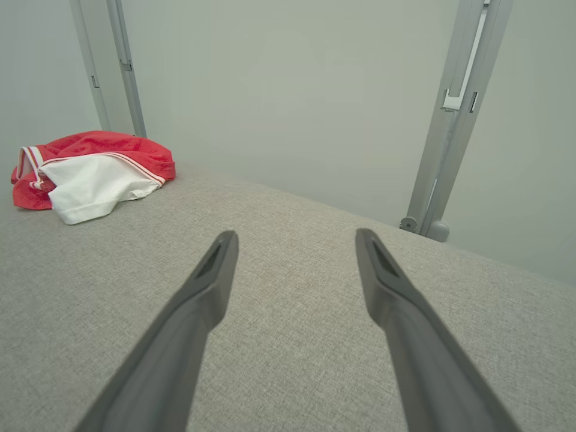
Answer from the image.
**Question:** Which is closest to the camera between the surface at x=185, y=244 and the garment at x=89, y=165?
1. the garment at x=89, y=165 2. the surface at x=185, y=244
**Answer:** 2.

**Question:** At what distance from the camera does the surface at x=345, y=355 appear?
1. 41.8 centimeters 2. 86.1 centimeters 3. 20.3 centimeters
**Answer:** 3.

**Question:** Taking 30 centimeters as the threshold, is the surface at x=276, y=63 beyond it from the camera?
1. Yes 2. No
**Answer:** 1.

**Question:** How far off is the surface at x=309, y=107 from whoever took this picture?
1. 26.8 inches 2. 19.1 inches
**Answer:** 1.

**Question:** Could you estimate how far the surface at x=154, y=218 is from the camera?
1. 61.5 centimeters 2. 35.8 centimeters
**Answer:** 2.

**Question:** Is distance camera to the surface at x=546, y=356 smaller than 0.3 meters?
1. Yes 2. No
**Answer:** 1.

